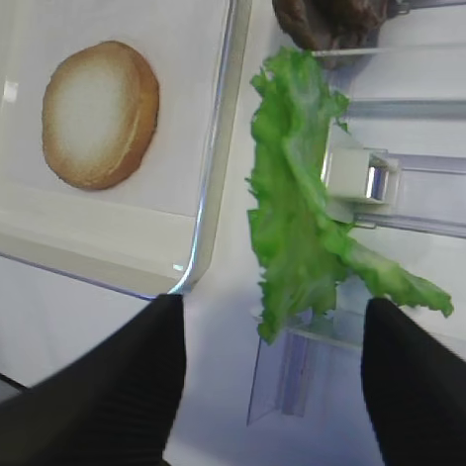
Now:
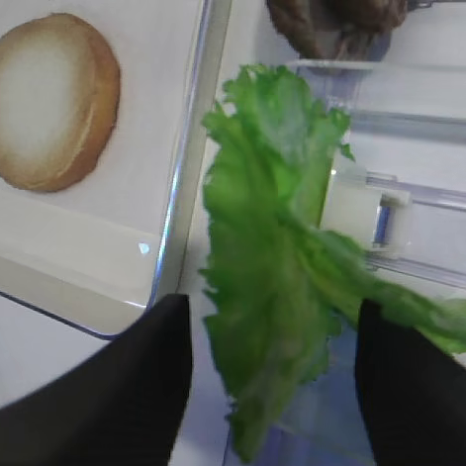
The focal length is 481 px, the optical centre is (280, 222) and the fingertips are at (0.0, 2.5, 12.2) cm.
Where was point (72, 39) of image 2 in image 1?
[120, 60]
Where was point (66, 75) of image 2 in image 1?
[115, 90]
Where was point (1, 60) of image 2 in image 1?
[60, 83]
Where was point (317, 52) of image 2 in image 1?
[314, 45]
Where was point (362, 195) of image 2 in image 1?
[357, 154]
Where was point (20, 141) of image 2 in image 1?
[77, 148]
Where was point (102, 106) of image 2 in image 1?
[145, 113]
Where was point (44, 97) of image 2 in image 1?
[97, 109]
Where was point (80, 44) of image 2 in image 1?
[126, 64]
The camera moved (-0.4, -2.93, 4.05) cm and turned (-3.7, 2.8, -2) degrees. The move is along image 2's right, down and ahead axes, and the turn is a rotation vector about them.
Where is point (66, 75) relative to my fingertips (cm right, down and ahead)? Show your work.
Same point in image 1: (115, 90)
Lens distortion: small
Without the rotation = (115, 90) rotated by (3.7, -2.8, 2) degrees = (90, 47)
Parallax in y = 47 - 75 = -28 px
Pixels from centre = 47 - 222 = -175 px
Depth = (focal length * move down - pixels from centre * move ahead) / parallax = (481 * (-2.93) - (-175) * 4.05) / (-28) = (-1409.33 - (-708.75)) / (-28) = -700.58 / (-28) = 25.0 cm
Right of the camera: about -11.0 cm
Down from the camera: about -7.5 cm
From the fingertips = (right, down, depth) - fingertips = (-11.0, -7.5, 25.0) - (0.0, 2.5, 12.2) = (-11.0, -10.0, 12.8) cm
Would the fingertips close on that exact spot? no
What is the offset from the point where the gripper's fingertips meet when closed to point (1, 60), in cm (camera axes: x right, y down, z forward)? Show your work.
Same point in image 1: (60, 83)
Lens distortion: small
Without the rotation = (60, 83) rotated by (3.7, -2.8, 2) degrees = (31, 36)
Parallax in x = 31 - 1 = 30 px
Pixels from centre = 31 - 280 = -249 px
Depth = (focal length * move right - pixels from centre * move ahead) / parallax = (481 * (-0.4) - (-249) * 4.05) / 30 = (-192.4 - (-1008.45)) / 30 = 816.05 / 30 = 27.2 cm
Right of the camera: about -15.6 cm
Down from the camera: about -9.1 cm
From the fingertips = (right, down, depth) - fingertips = (-15.6, -9.1, 27.2) - (0.0, 2.5, 12.2) = (-15.6, -11.6, 15.0) cm
Would the fingertips close on that exact spot? no
